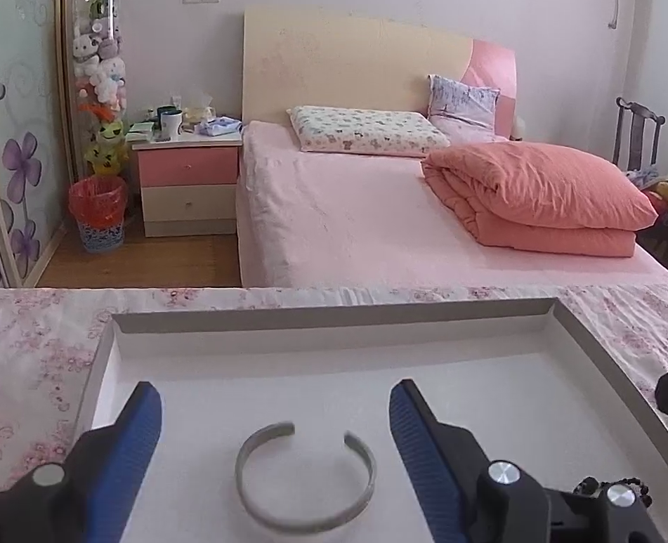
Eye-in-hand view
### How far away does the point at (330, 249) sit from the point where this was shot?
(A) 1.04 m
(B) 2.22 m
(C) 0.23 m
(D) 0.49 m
A

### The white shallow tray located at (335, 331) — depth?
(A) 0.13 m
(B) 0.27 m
B

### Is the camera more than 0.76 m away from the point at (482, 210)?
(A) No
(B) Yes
B

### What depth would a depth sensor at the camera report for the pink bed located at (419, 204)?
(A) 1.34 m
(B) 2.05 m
A

